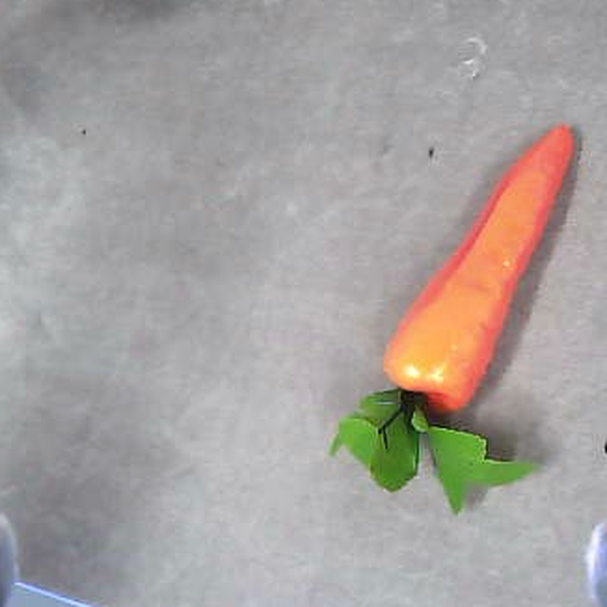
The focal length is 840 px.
[request] Please say if the carrot at (x=481, y=278) is on the left or right of the tool.
[reply] right
[request] Along the gripper's pointing direction, how far is the fingertip plane from the carrot at (x=481, y=278)? Roughly is fine.
[reply] 231 mm
